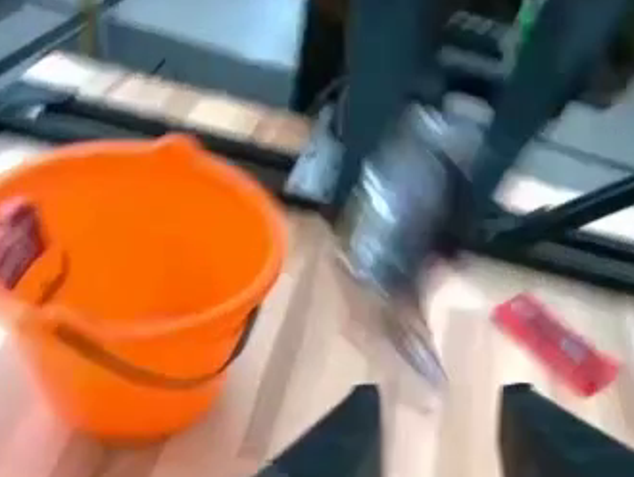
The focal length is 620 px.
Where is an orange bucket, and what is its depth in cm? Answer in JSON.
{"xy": [121, 239], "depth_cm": 41.8}
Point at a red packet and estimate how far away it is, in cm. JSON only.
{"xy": [583, 366], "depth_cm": 54.3}
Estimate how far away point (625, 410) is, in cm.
51.7
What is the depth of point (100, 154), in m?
0.382
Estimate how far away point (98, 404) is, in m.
0.345
